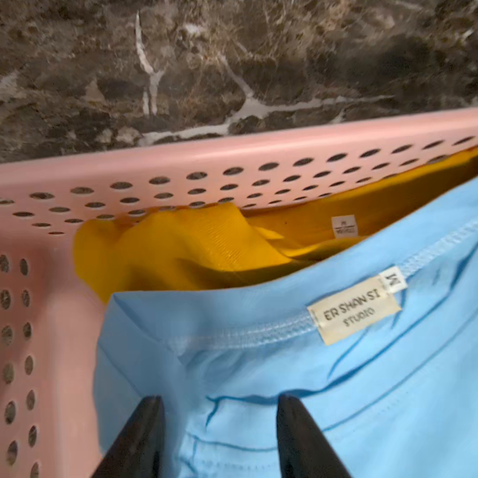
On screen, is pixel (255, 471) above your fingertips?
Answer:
no
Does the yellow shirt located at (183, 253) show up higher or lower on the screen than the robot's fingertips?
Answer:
higher
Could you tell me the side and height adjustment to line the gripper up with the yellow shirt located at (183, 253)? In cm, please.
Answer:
1.7 left, 2.2 up
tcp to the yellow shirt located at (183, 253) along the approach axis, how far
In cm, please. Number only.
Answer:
5.6
